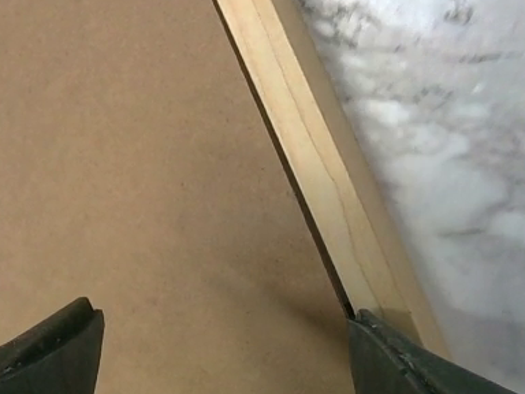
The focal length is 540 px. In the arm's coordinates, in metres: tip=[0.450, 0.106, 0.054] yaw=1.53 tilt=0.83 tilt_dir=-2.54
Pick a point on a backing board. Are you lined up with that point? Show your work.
Backing board: pixel (34, 132)
Going straight down, the gripper lands at: (273, 295)
Offset right in the image: about -0.112 m
Offset up in the image: about 0.052 m
Image right, in the arm's axes = (cos(yaw), sin(yaw)) = (cos(1.53), sin(1.53)) = (0.041, 0.999)
Image up, in the arm's axes = (-sin(yaw), cos(yaw)) = (-0.999, 0.041)
Move = offset right * image right + offset up * image up = -0.112 * (0.041, 0.999) + 0.052 * (-0.999, 0.041) = (-0.057, -0.110) m
New position = tip + move = (0.450, 0.106) + (-0.057, -0.110) = (0.393, -0.004) m
Length of the move = sqrt((-0.057)^2 + (-0.110)^2) = 0.124 m
Lined up (within 0.02 m)? 0.124 >= 0.02, so no
